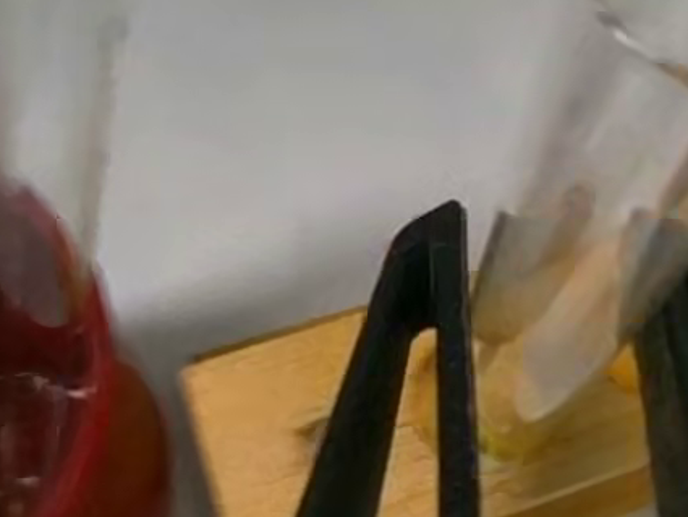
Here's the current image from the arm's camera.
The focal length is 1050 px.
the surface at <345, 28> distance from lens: 290 mm.
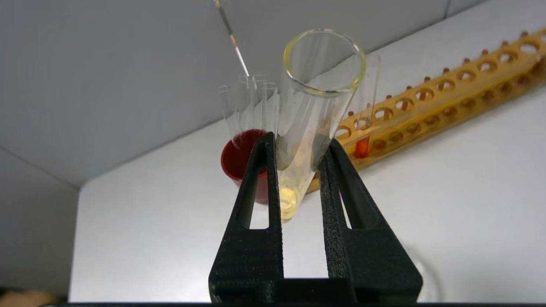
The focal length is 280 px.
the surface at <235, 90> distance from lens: 517 mm.
